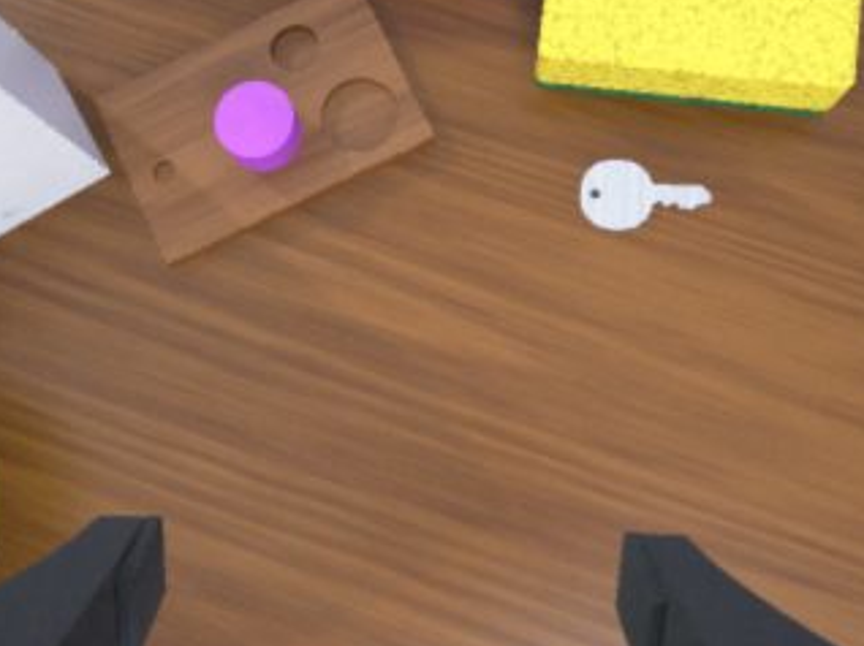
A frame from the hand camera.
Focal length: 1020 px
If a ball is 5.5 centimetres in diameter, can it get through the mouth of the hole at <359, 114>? no
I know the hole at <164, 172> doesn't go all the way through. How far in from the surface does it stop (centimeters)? 0.4
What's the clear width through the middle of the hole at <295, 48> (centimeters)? 1.9
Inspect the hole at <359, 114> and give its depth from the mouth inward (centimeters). 0.5
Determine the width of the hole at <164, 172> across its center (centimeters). 0.9
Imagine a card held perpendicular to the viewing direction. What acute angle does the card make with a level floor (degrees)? 9
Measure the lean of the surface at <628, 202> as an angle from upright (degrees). 90
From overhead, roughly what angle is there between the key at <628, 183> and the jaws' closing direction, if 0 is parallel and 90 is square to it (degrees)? 1
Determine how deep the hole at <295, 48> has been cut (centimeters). 0.6
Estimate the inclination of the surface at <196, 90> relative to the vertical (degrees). 90
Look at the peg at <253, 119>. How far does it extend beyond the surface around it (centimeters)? 1.6
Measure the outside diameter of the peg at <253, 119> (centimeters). 2.9
